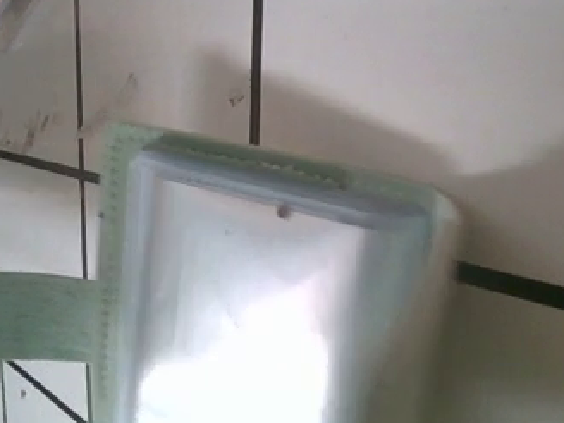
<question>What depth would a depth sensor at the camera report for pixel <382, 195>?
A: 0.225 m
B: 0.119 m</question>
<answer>B</answer>
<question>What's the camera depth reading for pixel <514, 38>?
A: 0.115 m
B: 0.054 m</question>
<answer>A</answer>
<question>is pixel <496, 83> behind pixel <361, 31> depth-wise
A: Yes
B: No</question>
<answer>B</answer>
